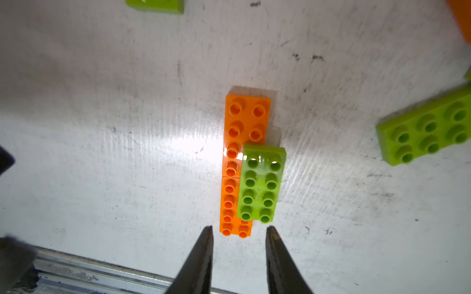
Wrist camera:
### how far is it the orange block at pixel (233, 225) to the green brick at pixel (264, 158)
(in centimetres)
7.3 cm

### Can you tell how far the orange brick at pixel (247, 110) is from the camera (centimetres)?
11.7 cm

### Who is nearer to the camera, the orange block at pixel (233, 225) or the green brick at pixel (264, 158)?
The green brick

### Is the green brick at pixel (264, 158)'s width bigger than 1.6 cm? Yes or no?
Yes

